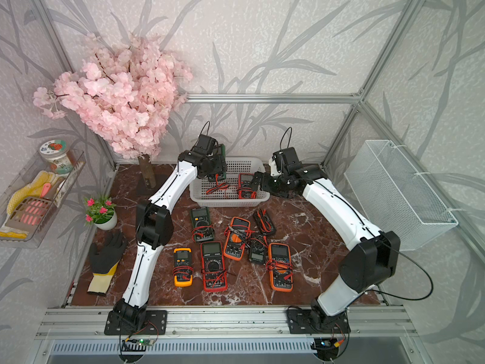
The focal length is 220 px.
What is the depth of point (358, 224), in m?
0.48
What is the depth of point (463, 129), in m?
0.60
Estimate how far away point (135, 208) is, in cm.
104.8
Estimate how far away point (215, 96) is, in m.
0.97
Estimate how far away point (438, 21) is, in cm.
66.5
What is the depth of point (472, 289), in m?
0.58
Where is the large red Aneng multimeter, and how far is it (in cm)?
(215, 276), 81.1 cm
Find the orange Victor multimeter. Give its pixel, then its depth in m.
(239, 229), 0.916 m
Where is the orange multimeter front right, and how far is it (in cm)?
(279, 265), 83.5 cm
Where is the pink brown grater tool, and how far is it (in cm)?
(28, 215), 60.9 cm
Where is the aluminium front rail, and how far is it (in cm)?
(362, 322), 76.8 cm
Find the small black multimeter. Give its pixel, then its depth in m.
(258, 243), 0.888 m
